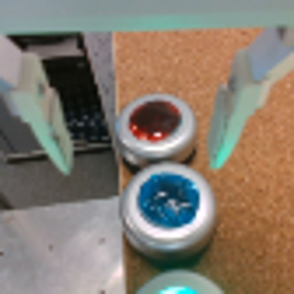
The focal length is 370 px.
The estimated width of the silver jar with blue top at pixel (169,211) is 6.2 cm.
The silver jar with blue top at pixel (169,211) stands 4.4 cm high.
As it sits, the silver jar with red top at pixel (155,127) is 4.2 cm tall.
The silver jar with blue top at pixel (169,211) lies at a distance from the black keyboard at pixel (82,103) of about 172.2 cm.
